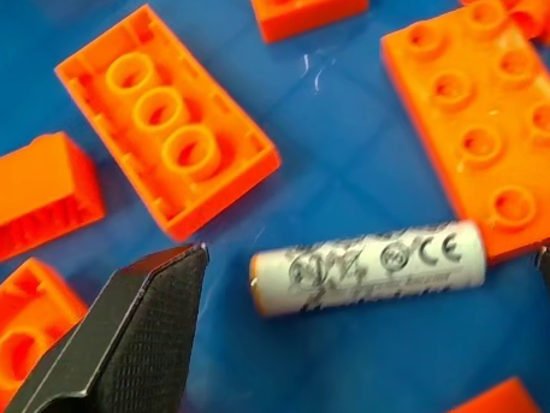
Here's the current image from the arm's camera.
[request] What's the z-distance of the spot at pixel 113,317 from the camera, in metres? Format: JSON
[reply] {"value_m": 0.068}
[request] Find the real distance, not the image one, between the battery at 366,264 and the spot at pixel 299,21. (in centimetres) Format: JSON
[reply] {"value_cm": 7.3}
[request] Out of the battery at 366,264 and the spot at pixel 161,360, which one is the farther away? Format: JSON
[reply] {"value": "battery at 366,264"}
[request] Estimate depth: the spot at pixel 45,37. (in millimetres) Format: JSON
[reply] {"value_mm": 155}
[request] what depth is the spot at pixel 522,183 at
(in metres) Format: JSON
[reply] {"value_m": 0.096}
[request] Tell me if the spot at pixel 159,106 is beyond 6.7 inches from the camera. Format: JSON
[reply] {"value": false}
